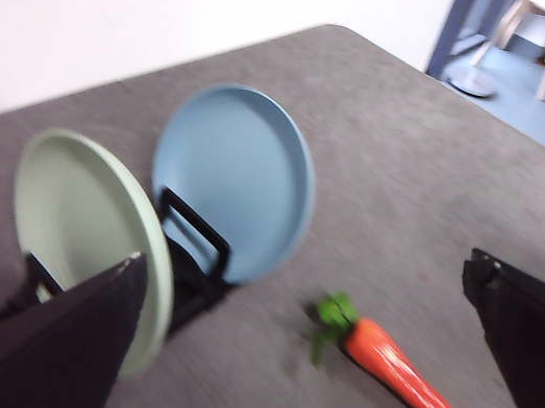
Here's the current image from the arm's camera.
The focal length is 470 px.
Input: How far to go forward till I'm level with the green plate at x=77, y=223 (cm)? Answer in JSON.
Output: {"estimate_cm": 28.2}
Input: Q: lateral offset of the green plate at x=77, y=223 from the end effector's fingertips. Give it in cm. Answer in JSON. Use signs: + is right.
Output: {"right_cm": -21.1}
